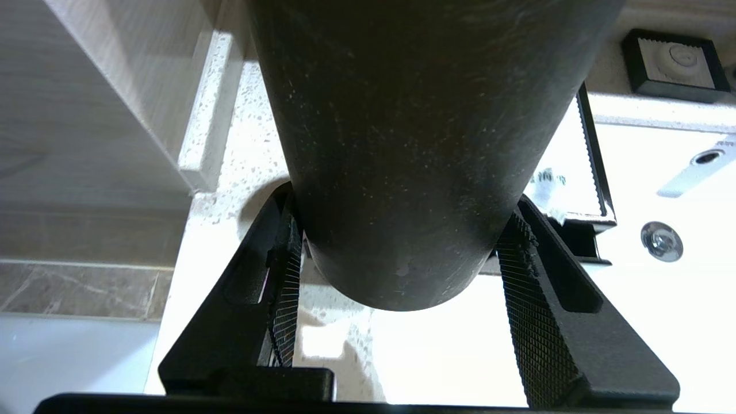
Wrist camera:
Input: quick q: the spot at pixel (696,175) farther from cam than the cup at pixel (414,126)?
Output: yep
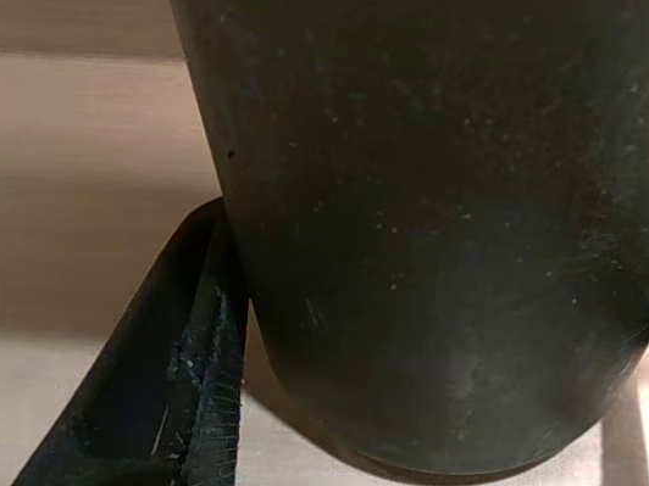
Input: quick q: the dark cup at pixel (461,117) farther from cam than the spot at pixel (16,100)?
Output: nope
